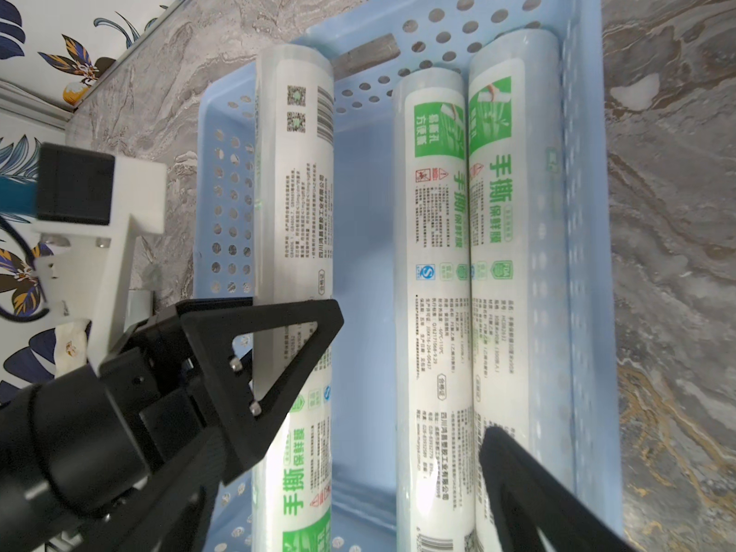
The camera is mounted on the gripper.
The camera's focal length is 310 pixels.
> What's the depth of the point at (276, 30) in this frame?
12.7 in
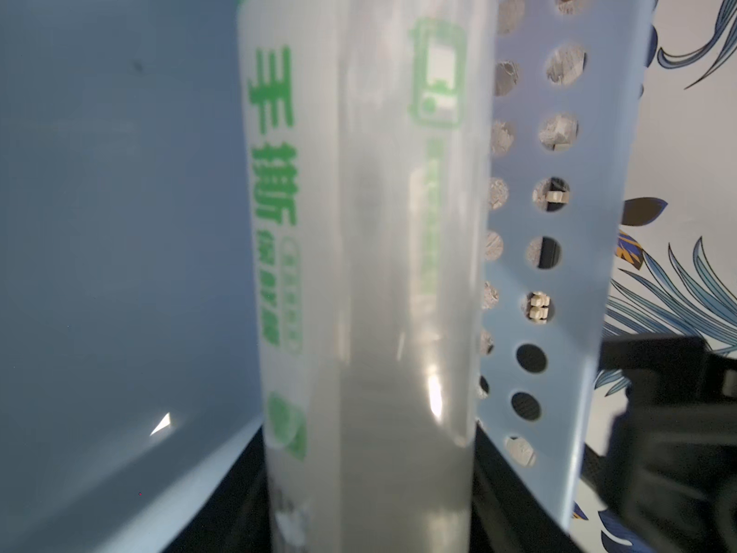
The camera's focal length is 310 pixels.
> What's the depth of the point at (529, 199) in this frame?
3.6 in
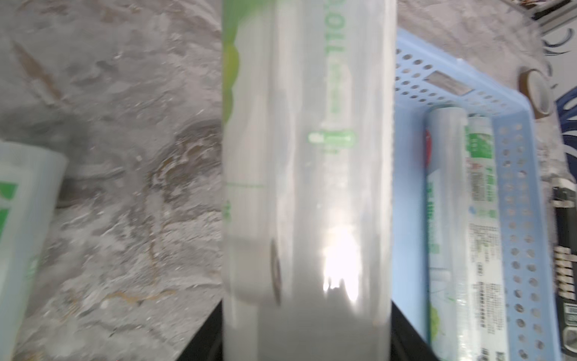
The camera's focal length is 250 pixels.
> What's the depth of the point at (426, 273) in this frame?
11.9 in
